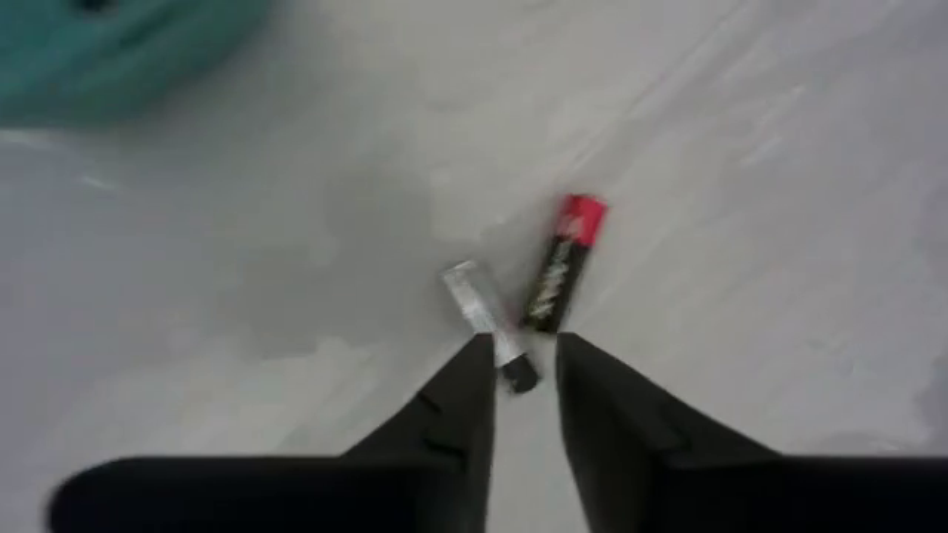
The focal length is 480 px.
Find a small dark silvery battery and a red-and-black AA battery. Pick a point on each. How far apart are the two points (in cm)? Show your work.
Small dark silvery battery: pixel (468, 282), depth ≈ 17.3 cm
Red-and-black AA battery: pixel (584, 208), depth ≈ 16.5 cm
Gap in the image plane ≈ 4.7 cm
Depth gap = 17.3 - 16.5 = 0.8 cm
Straight-line distance = sqrt(gap in the image plane^2 + depth gap^2) = sqrt(4.7^2 + 0.8^2) = 4.8 cm
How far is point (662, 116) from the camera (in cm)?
18.1
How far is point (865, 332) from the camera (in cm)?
21.5
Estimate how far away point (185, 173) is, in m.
0.15
